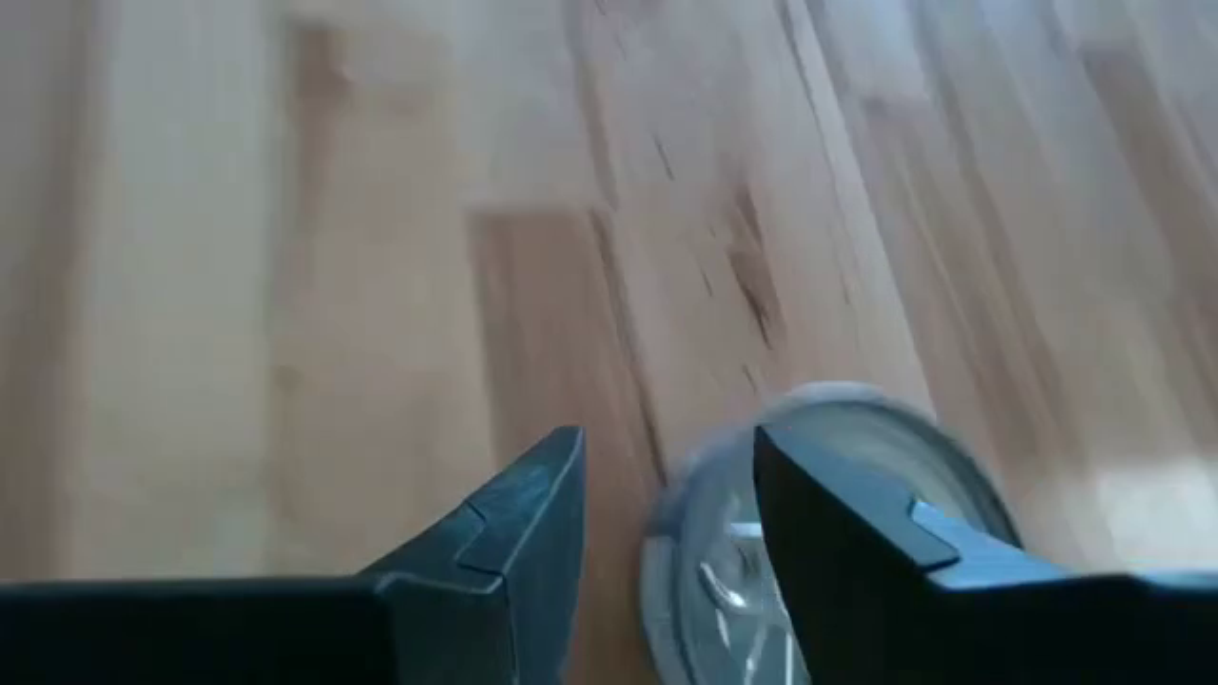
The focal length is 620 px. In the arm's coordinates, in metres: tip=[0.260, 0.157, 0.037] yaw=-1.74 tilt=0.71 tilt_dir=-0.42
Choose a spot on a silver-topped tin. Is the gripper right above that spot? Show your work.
Silver-topped tin: pixel (720, 539)
Where the gripper would land: (620, 481)
Offset right in the image: about 0.026 m
Offset up in the image: about -0.014 m
Image right, in the arm's axes = (cos(yaw), sin(yaw)) = (cos(-1.74), sin(-1.74)) = (-0.168, -0.986)
Image up, in the arm's axes = (-sin(yaw), cos(yaw)) = (0.986, -0.168)
Move = offset right * image right + offset up * image up = 0.026 * (-0.168, -0.986) + (-0.014) * (0.986, -0.168) = (-0.018, -0.023) m
New position = tip + move = (0.260, 0.157) + (-0.018, -0.023) = (0.242, 0.134) m
Distance to move = sqrt((-0.018)^2 + (-0.023)^2) = 0.029 m
Lined up (within 0.02 m)? 0.029 >= 0.02, so no
